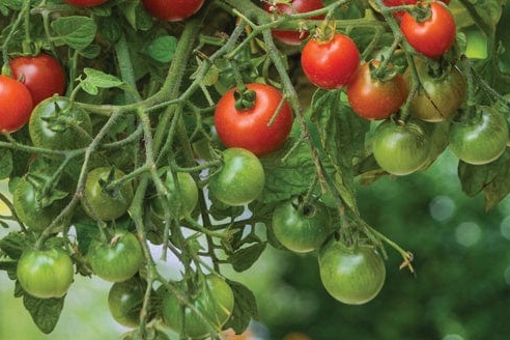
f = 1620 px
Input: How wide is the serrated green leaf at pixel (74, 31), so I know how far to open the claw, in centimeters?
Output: 1.4 cm
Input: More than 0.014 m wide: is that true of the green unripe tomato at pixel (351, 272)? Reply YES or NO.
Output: YES
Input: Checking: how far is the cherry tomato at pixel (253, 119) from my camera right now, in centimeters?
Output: 64.3 cm
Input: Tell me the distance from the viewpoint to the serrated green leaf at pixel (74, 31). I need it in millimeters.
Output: 685 mm
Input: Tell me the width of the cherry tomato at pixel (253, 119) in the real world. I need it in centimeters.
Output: 3.1 cm
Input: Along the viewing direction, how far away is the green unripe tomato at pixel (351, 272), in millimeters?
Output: 632 mm
